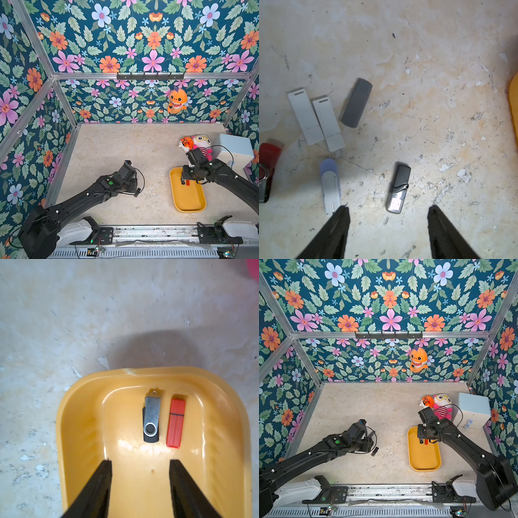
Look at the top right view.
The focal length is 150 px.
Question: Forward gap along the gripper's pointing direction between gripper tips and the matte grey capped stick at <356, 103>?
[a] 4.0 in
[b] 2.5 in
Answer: a

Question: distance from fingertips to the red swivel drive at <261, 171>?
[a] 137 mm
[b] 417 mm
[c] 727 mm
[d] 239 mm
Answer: a

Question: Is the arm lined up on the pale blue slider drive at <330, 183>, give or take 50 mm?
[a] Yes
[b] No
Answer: b

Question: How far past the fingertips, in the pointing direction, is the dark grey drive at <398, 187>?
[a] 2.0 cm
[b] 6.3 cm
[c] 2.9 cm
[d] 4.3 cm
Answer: b

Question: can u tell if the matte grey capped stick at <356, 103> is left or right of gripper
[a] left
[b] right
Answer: a

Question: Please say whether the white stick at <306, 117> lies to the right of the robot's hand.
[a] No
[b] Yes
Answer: a

